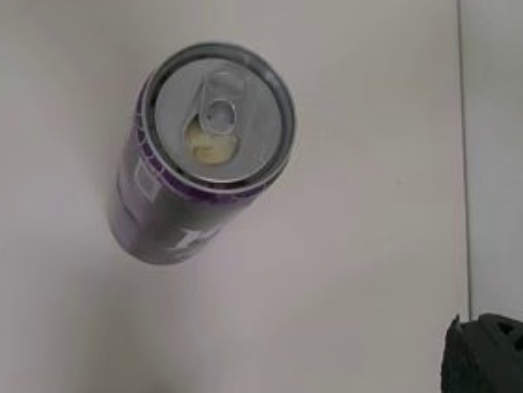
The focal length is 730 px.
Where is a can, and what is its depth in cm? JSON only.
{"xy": [209, 144], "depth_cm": 25.2}
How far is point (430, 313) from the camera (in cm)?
43.0
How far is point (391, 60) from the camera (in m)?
0.444
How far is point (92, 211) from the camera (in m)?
0.388
